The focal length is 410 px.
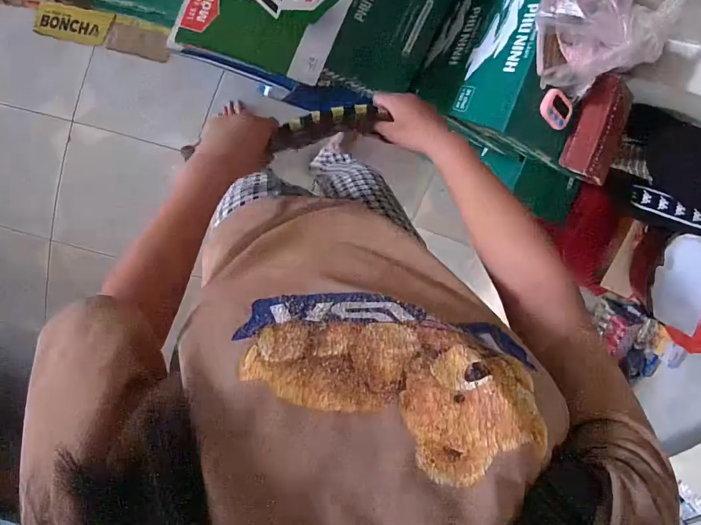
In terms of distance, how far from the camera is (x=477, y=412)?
0.181 metres

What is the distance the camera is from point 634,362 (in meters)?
2.077

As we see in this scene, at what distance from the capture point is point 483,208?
0.421m

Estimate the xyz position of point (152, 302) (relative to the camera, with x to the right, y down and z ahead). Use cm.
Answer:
(-15.7, 3.2, 29.6)

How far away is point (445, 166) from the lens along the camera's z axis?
0.466 m

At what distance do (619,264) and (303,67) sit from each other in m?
0.843

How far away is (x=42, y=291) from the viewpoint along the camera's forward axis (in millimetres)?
1086

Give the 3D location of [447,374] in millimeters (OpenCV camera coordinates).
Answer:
(49, 57, 199)

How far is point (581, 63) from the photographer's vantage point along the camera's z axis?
52.7cm

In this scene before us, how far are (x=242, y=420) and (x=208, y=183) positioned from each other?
0.263 meters

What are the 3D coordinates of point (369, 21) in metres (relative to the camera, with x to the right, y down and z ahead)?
(0.045, -0.512, 0.762)

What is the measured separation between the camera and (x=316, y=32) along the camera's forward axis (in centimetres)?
55.8

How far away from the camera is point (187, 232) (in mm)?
351

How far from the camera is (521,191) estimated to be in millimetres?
901

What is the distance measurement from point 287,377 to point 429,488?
0.283 ft
